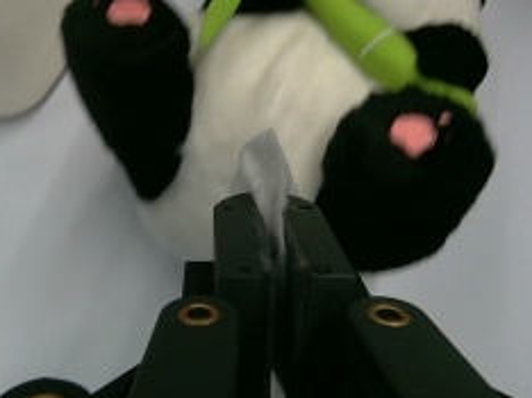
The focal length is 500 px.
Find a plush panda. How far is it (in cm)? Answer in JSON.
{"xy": [387, 148], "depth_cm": 14.9}
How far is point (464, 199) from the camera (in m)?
0.151
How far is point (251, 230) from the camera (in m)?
0.092
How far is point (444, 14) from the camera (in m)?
0.216
